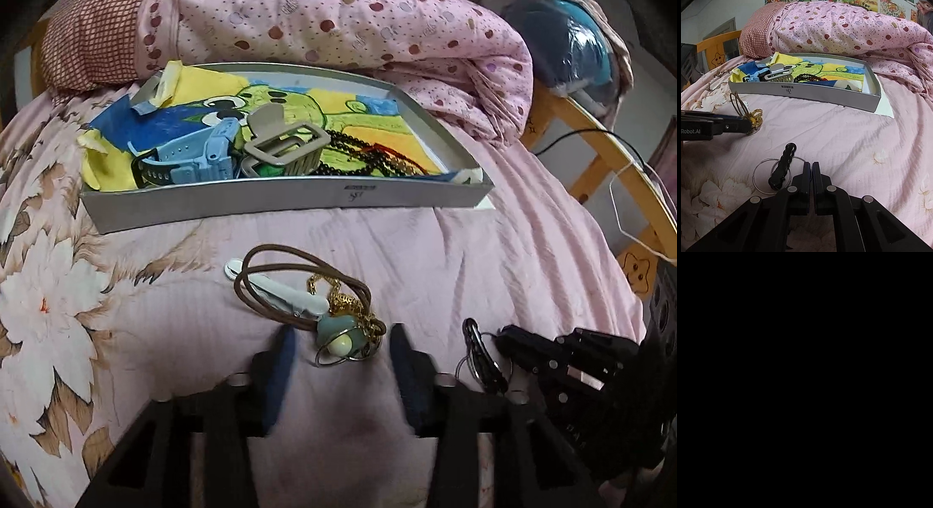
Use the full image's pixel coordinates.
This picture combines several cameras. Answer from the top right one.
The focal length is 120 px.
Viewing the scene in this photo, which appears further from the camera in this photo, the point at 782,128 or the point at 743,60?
the point at 743,60

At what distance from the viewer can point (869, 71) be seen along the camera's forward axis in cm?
27.8

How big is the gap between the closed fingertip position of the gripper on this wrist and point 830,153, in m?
0.028

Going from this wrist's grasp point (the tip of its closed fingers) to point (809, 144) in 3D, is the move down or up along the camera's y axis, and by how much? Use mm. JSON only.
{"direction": "up", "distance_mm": 25}

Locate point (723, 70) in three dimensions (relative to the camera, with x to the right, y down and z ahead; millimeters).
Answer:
(-391, -269, 415)

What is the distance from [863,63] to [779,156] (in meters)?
0.381

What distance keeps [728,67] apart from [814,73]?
0.444 m

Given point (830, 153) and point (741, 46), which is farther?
point (741, 46)

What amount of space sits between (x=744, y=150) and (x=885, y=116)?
0.751ft

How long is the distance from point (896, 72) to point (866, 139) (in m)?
0.333

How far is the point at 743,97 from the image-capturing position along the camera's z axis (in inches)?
9.28

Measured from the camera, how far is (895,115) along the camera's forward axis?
178 millimetres

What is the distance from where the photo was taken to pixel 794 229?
0.243 feet

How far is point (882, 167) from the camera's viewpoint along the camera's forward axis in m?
0.110

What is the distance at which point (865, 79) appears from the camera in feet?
0.929

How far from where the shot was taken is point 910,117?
16.8cm

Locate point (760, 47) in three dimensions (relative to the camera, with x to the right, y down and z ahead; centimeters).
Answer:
(-20.9, -35.5, 42.1)

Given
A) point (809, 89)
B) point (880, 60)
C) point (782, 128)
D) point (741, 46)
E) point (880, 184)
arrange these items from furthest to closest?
point (741, 46), point (880, 60), point (809, 89), point (782, 128), point (880, 184)

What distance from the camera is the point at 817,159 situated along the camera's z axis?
127 mm

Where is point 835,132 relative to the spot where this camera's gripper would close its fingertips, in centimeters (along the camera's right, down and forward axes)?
(3.2, -3.8, 2.9)

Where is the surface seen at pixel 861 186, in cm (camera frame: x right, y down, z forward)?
(5.4, 6.0, 9.9)

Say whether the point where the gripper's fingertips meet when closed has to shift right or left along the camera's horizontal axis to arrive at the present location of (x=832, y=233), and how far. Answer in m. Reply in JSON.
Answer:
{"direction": "right", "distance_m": 0.017}

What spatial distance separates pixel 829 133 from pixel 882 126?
3.52 inches

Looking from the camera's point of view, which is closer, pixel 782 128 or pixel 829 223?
pixel 829 223

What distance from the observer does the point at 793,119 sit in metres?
0.174

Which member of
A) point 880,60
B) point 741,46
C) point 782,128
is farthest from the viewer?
point 741,46

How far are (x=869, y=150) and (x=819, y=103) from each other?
11.3 cm
